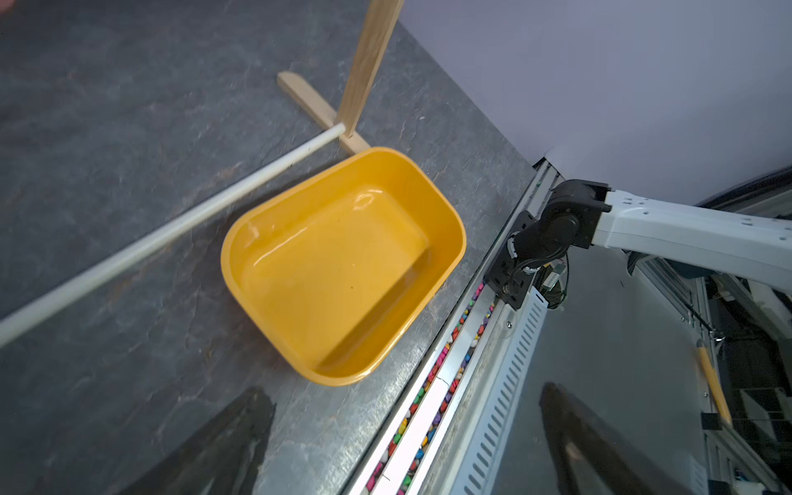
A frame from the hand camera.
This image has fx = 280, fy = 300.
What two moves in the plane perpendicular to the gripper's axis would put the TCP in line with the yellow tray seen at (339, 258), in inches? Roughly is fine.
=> left 3in, then down 3in
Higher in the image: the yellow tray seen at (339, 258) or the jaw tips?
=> the yellow tray seen at (339, 258)
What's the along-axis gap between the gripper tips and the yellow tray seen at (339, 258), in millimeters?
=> roughly 220mm
